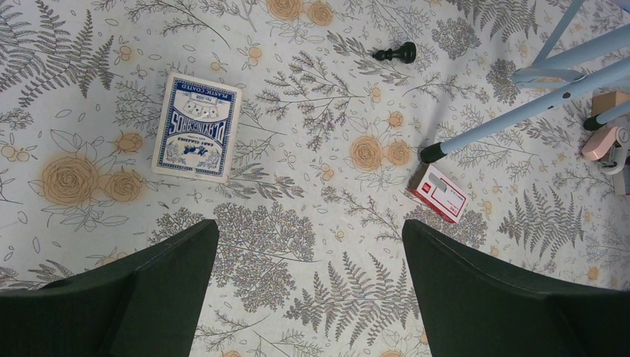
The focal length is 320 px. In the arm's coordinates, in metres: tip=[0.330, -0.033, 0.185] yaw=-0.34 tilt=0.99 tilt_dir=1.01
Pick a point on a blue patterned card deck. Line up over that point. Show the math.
Blue patterned card deck: at (193, 152)
Going straight down, the gripper lands at: (258, 215)
Offset right in the image ≈ -0.062 m
Offset up in the image ≈ 0.055 m
Image right, in the arm's axes = (cos(yaw), sin(yaw)) = (cos(-0.34), sin(-0.34)) = (0.943, -0.333)
Image up, in the arm's axes = (-sin(yaw), cos(yaw)) = (0.333, 0.943)
Move = offset right × image right + offset up × image up = -0.062 × (0.943, -0.333) + 0.055 × (0.333, 0.943) = (-0.040, 0.073) m
New position = tip + move = (0.330, -0.033) + (-0.040, 0.073) = (0.290, 0.040) m
Distance to move = √((-0.040)² + 0.073²) = 0.083 m
Lined up before the move (within 0.02 m)? 0.083 ≥ 0.02, so no
